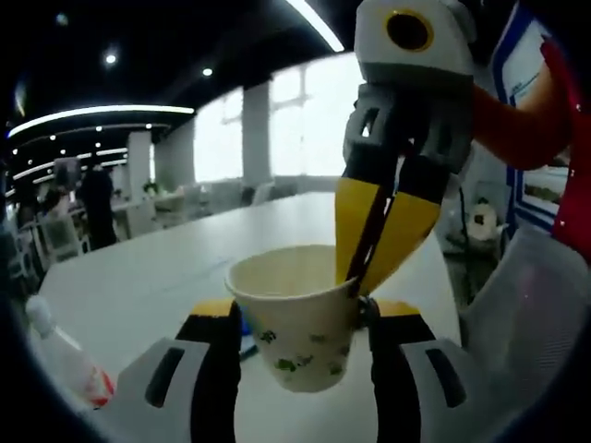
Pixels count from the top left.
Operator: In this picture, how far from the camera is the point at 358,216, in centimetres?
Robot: 8 centimetres, roughly.
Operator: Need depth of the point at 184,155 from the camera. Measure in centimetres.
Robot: The point at 184,155 sits about 418 centimetres away.
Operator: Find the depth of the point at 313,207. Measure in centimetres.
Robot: The point at 313,207 sits about 129 centimetres away.
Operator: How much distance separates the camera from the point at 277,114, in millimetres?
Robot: Estimated at 2730 millimetres.
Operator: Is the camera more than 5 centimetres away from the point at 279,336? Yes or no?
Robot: yes
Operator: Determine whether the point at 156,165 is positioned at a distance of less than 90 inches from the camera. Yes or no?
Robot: no
